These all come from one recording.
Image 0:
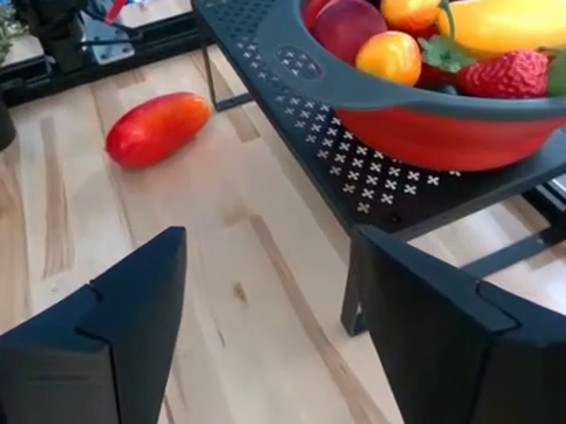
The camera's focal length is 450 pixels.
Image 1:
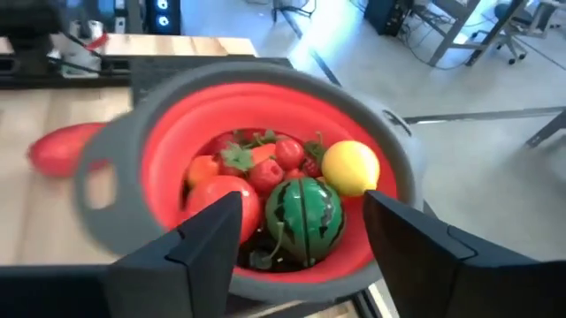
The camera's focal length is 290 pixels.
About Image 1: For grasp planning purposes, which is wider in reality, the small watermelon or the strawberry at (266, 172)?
small watermelon
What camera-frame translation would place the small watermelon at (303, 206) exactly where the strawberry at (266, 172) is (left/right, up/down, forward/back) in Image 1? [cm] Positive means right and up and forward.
-2.5, 2.1, 2.4
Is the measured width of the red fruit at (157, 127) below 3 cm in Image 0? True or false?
False
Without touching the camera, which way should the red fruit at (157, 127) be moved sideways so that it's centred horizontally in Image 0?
right
